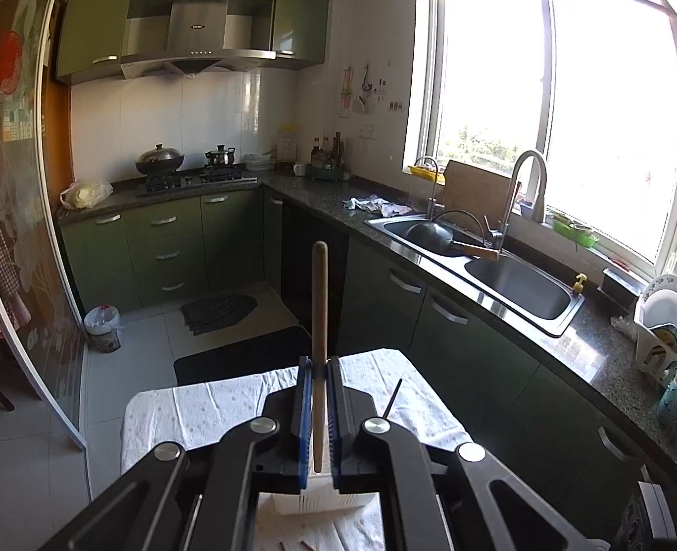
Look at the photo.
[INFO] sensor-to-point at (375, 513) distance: 33.4 centimeters
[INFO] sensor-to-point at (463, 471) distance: 5.7 centimeters
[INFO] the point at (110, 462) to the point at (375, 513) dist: 121.9 centimeters
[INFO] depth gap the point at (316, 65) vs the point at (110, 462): 101.4 centimeters
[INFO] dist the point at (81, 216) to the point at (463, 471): 183.7 centimeters
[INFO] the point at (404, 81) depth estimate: 138.9 centimeters
